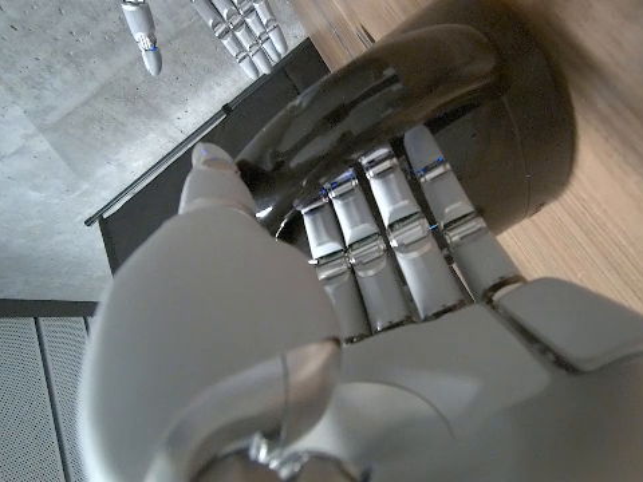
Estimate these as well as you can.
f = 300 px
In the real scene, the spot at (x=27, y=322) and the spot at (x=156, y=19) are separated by 130.2 cm, point to point.
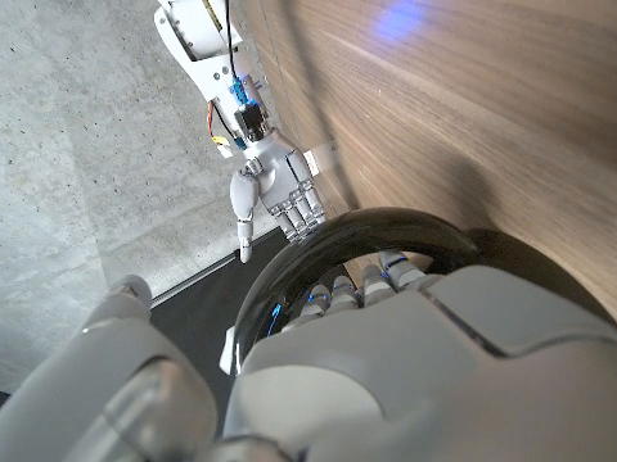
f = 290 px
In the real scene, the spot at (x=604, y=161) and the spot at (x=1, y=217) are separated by 120.5 cm, point to point.
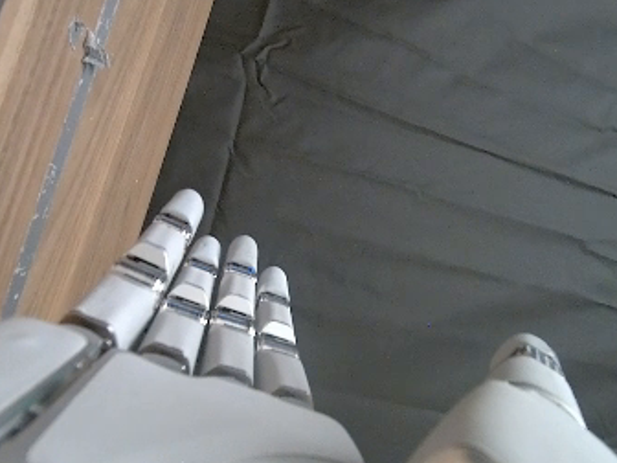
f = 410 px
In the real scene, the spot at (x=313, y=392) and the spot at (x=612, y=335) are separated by 48.0 cm, point to point.
